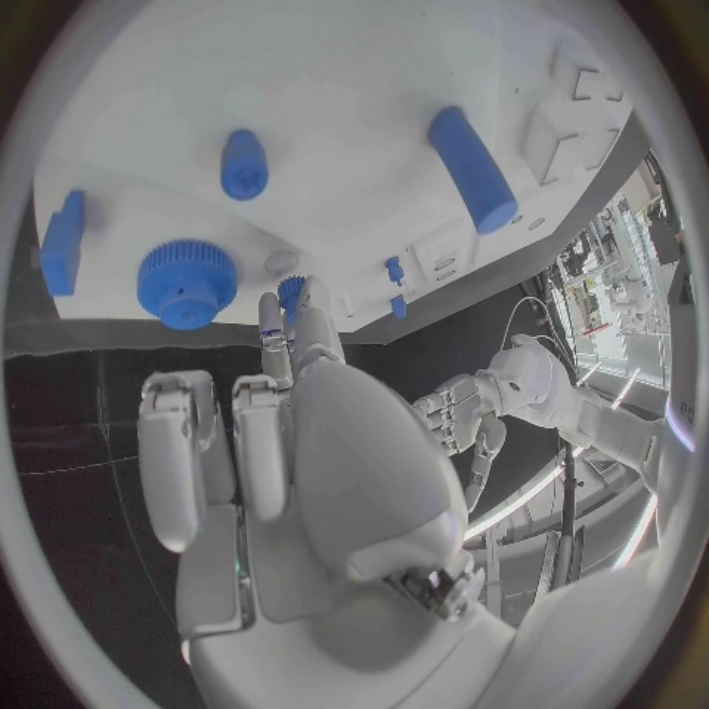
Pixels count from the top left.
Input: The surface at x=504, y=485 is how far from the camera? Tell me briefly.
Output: Maybe 896 mm.
